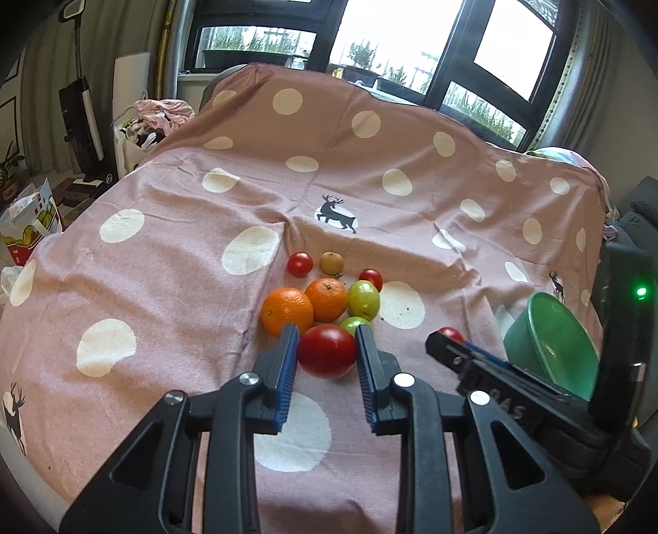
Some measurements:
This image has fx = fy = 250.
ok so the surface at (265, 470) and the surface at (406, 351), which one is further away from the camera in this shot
The surface at (406, 351).
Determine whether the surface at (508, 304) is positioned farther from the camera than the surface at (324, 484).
Yes.
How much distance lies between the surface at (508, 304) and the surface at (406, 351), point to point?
22.5 centimeters or so.
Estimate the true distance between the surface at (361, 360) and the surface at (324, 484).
Somewhere around 12.4 centimeters.
